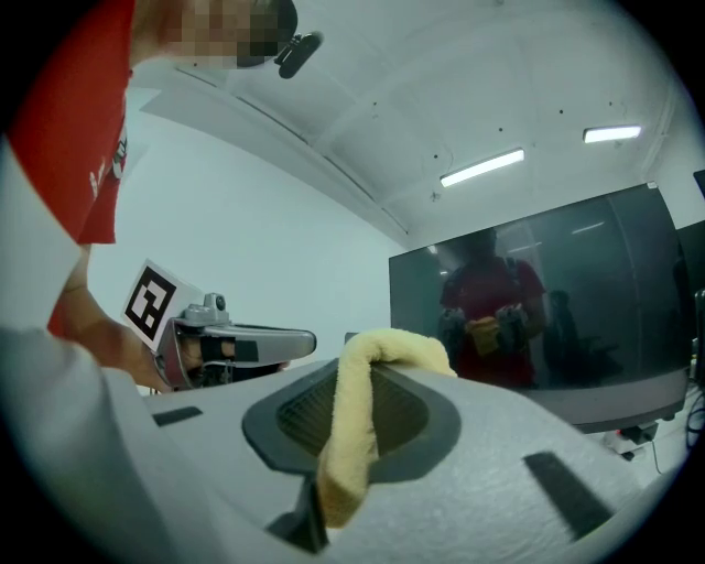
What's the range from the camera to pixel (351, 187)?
Pixel (351, 187) lies at roughly 266.6 centimetres from the camera.
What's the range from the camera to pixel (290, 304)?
Pixel (290, 304) lies at roughly 137.8 centimetres from the camera.
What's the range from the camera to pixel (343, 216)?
Pixel (343, 216) lies at roughly 212.2 centimetres from the camera.
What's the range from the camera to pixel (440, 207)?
Pixel (440, 207) lies at roughly 312.8 centimetres from the camera.
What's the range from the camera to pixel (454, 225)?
Pixel (454, 225) lies at roughly 315.5 centimetres from the camera.
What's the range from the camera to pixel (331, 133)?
Pixel (331, 133) lies at roughly 187.3 centimetres from the camera.
